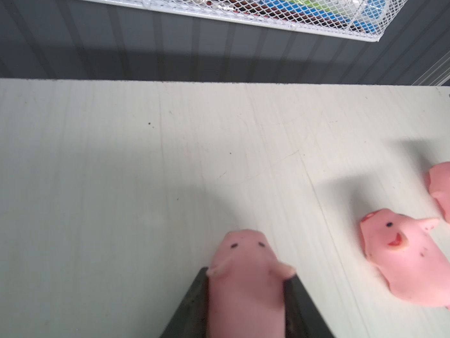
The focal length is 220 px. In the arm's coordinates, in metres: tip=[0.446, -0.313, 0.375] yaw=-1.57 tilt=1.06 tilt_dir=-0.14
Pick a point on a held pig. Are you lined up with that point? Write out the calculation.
Held pig: pixel (244, 299)
Going straight down, the gripper lands at: (243, 280)
Offset right in the picture ~ -0.004 m
Offset up in the picture ~ -0.007 m
Picture right, in the arm's axes = (cos(yaw), sin(yaw)) = (cos(-1.57), sin(-1.57)) = (0.001, -1.000)
Picture up, in the arm's axes = (-sin(yaw), cos(yaw)) = (1.000, 0.001)
Move = offset right * picture right + offset up * picture up = -0.004 * (0.001, -1.000) + (-0.007) * (1.000, 0.001) = (-0.007, 0.004) m
Target = tip + move = (0.446, -0.313) + (-0.007, 0.004) = (0.439, -0.309) m
Length of the move = sqrt((-0.007)**2 + 0.004**2) = 0.008 m
Lined up (within 0.02 m)? 0.008 < 0.02, so yes
